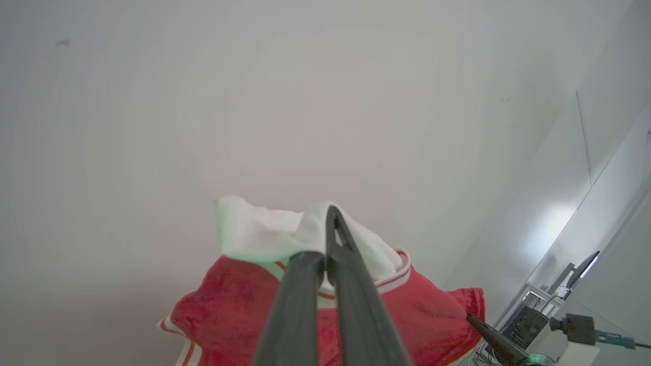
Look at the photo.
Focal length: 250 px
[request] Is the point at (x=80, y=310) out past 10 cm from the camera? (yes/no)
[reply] yes
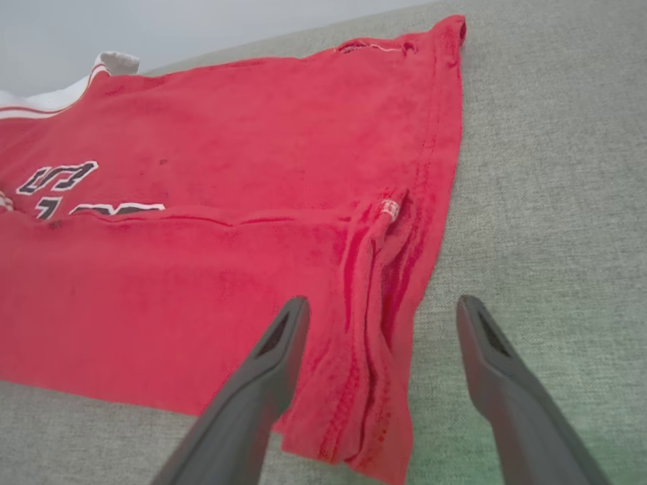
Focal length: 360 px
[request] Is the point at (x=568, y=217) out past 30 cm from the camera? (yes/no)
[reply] no
